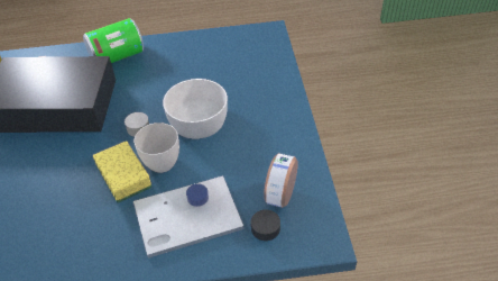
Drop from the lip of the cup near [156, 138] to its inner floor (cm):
6.2 cm
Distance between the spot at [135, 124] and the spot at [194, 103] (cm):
12.8 cm
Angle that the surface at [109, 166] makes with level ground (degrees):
0 degrees
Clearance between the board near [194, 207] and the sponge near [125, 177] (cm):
1.8 cm
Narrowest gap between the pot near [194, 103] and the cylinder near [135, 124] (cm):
3.5 cm
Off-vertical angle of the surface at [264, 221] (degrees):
90 degrees
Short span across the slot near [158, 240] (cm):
1.8 cm
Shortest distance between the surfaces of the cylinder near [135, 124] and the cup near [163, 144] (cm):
4.8 cm
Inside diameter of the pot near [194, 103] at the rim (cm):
11.6 cm
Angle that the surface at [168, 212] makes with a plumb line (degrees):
90 degrees
